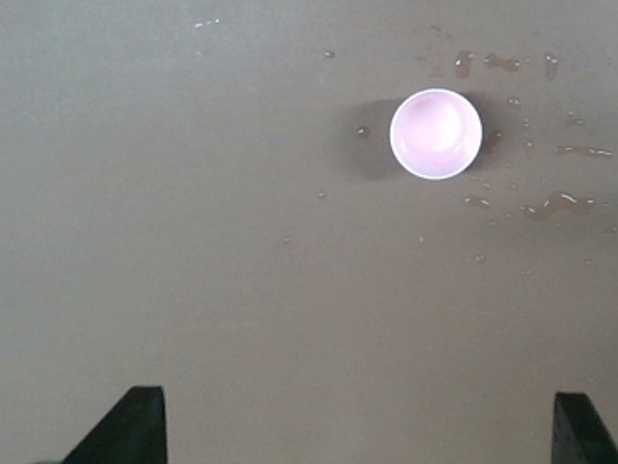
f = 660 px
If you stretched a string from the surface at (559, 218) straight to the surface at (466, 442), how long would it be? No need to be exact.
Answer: 0.26 m.
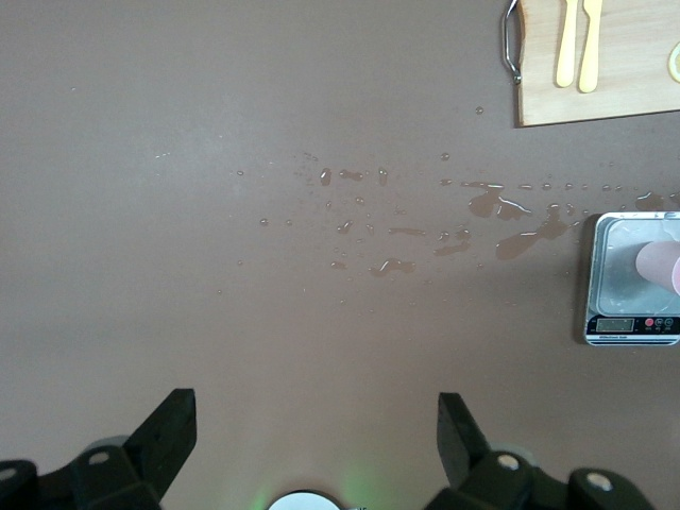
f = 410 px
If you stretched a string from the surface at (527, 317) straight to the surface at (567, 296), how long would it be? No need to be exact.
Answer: 0.07 m.
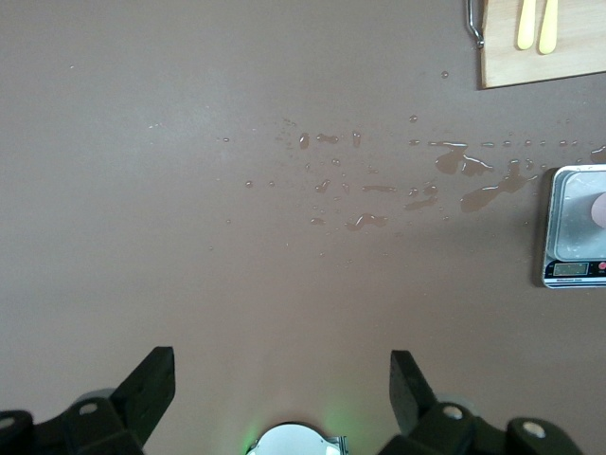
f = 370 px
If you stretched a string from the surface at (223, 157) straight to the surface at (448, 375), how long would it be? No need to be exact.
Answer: 0.57 m.
